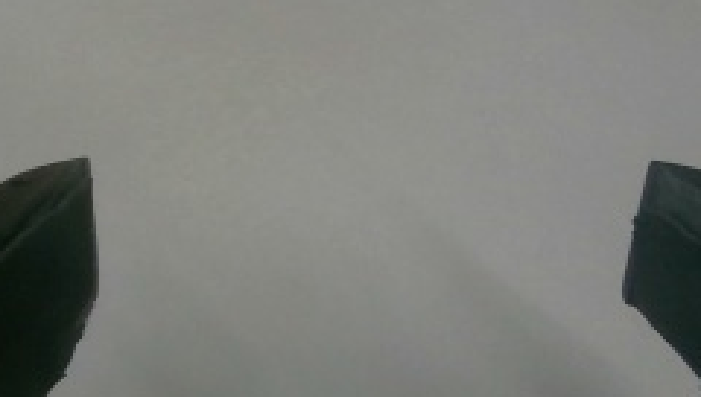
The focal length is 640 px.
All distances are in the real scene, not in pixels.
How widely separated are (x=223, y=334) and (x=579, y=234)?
11.0cm

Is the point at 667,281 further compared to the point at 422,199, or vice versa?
the point at 422,199

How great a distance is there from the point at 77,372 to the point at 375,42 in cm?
16.8

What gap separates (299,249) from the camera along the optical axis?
0.612 feet

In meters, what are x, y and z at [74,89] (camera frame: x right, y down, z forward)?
(-0.102, -0.040, 0.225)

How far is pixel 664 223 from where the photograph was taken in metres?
0.089

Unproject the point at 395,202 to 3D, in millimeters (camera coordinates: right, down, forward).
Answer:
(14, 1, 202)

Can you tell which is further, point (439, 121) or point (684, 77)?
point (684, 77)

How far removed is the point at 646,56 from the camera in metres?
0.266

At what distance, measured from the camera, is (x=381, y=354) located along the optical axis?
16.7 centimetres

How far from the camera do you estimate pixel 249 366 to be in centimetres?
16.1

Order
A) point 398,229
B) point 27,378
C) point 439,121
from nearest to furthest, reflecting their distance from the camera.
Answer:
point 27,378 → point 398,229 → point 439,121

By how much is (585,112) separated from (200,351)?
16.3 cm

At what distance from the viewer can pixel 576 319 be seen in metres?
0.179

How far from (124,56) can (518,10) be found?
0.171 meters

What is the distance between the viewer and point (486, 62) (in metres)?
0.255

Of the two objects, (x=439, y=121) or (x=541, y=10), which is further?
(x=541, y=10)

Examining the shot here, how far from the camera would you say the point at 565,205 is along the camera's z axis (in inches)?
8.14

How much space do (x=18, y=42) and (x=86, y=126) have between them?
0.063 m

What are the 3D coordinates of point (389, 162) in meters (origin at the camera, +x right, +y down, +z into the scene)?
(0.013, -0.012, 0.213)

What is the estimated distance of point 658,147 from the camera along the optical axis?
0.229 m

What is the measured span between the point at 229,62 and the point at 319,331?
121 millimetres

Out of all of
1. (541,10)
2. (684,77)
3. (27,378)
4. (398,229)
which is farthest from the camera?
(541,10)
